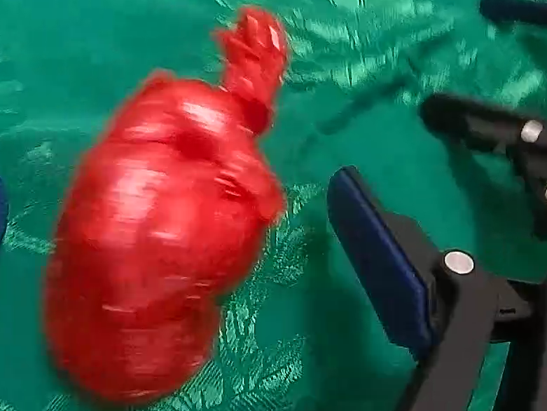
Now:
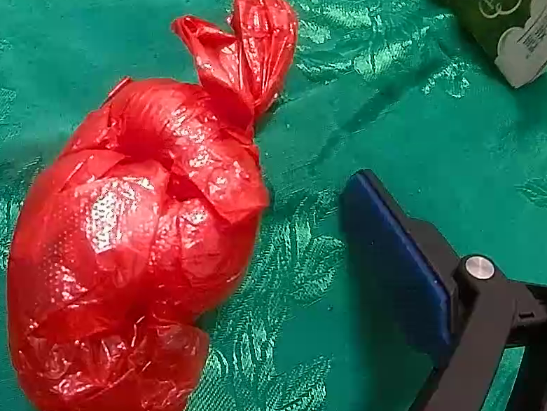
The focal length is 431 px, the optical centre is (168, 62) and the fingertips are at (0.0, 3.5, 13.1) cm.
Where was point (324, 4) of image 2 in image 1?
[307, 19]
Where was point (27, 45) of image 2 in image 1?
[34, 41]
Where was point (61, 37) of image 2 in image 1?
[66, 35]
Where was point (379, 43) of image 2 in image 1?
[356, 58]
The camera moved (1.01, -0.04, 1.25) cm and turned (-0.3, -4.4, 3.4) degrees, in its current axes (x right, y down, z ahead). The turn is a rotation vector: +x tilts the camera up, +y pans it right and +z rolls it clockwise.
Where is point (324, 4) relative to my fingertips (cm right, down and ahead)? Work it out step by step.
Same point in image 1: (307, 19)
Lens distortion: too large to triangulate
Depth: about 14.9 cm
Right of the camera: about 5.7 cm
Down from the camera: about -2.1 cm
Offset = (right, down, depth) - fingertips = (5.7, -2.1, 14.9) - (0.0, 3.5, 13.1) = (5.7, -5.6, 1.8) cm
Between the fingers? no
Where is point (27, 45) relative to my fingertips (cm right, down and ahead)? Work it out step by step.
Same point in image 1: (34, 41)
Lens distortion: small
Corrected for the turn = (34, 41) rotated by (0.3, 4.4, -3.4) degrees = (68, 46)
Disparity in x = 68 - 27 = 41 px
Pixels from centre = 68 - 168 = -100 px
Depth = (focal length * move right - pixels from centre * move ahead) / disparity = (431 * 1.01 - (-100) * 1.25) / 41 = (435.31 - (-125)) / 41 = 560.31 / 41 = 13.7 cm
Right of the camera: about -4.7 cm
Down from the camera: about -0.6 cm
Offset = (right, down, depth) - fingertips = (-4.7, -0.6, 13.7) - (0.0, 3.5, 13.1) = (-4.7, -4.1, 0.6) cm
Between the fingers? no
